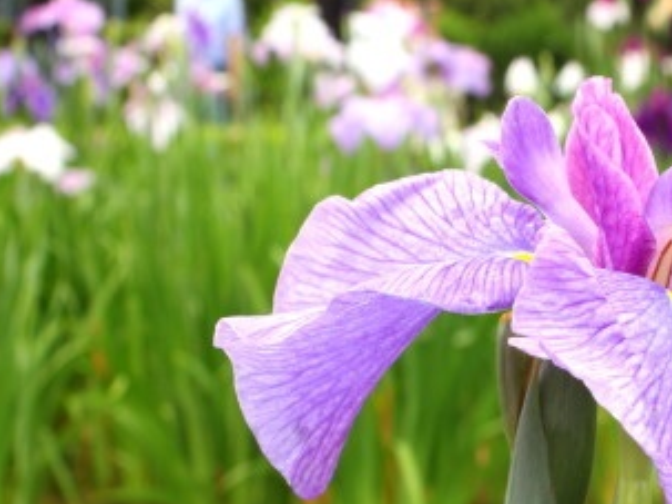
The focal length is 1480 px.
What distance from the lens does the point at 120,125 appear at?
4.47 m

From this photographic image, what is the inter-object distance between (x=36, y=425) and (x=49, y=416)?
0.46 feet

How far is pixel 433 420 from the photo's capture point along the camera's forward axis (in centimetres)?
260

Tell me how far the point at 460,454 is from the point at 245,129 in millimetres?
1424

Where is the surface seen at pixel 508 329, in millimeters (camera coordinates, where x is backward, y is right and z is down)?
(-521, 61, 28)

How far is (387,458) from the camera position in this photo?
8.79 feet

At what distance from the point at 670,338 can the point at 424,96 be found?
3.46m

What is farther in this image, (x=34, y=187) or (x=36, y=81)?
(x=36, y=81)

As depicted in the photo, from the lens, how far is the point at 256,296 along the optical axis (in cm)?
260

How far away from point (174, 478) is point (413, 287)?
241 centimetres

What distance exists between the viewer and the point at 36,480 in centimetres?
277

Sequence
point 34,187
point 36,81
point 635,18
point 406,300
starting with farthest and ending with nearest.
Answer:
1. point 635,18
2. point 36,81
3. point 34,187
4. point 406,300

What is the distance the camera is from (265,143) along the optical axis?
11.4 ft

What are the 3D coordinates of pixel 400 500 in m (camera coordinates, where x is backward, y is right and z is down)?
(-2.54, 0.11, 0.43)

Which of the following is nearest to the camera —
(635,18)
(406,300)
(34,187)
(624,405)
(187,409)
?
(624,405)

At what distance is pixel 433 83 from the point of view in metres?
4.28

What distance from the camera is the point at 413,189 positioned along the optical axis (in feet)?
1.86

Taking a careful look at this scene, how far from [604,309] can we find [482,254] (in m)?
0.08

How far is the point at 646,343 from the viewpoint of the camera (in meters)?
0.46

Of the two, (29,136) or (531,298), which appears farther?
(29,136)

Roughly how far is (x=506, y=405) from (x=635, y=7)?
9.01m

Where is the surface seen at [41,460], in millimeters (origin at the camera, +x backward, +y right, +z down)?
(-2847, -555, 394)

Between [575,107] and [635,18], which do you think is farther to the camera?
[635,18]
